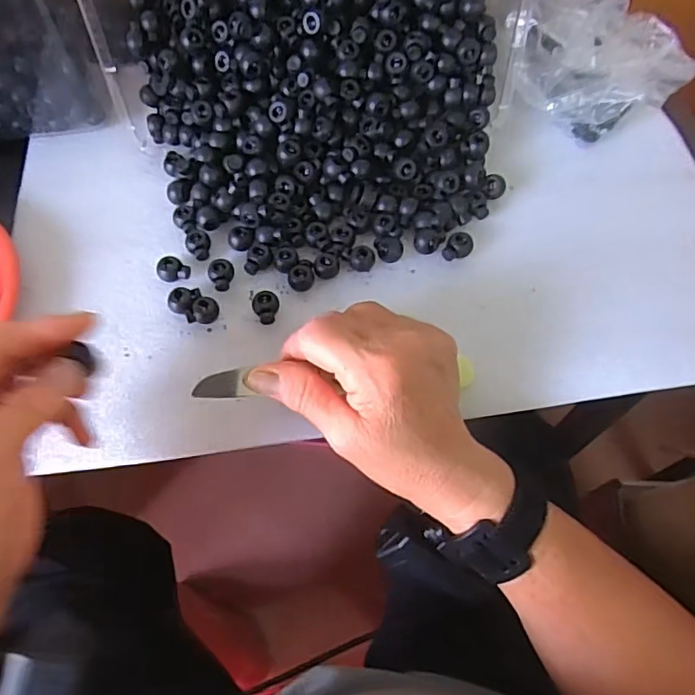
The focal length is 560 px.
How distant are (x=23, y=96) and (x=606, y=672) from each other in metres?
0.554

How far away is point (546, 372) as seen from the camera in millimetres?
353

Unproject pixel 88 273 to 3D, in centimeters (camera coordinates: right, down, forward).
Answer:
(-18.2, -5.2, 38.1)

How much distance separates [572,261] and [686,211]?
0.098m

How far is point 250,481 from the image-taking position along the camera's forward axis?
0.968 meters

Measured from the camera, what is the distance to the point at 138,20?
400mm

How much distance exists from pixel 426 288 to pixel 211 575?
0.770m

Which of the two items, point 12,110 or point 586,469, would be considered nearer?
point 12,110

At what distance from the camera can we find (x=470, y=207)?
0.403 meters

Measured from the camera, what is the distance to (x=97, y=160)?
0.436 metres

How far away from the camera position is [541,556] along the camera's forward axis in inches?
11.66

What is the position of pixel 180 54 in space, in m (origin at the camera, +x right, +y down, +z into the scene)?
(-0.124, -0.217, 0.406)

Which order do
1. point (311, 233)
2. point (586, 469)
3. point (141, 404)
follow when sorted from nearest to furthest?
point (141, 404) → point (311, 233) → point (586, 469)

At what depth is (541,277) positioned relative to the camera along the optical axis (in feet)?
1.261

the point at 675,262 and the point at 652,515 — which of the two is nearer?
the point at 675,262

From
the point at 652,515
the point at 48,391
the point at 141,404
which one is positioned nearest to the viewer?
the point at 48,391

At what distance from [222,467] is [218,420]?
0.664 m

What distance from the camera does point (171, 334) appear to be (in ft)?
1.180

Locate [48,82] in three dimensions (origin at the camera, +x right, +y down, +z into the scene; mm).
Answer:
(-241, -213, 434)

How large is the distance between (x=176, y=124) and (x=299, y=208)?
121 millimetres

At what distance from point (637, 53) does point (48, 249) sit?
473 millimetres

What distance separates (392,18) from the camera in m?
0.402

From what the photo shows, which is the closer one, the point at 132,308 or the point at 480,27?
the point at 132,308
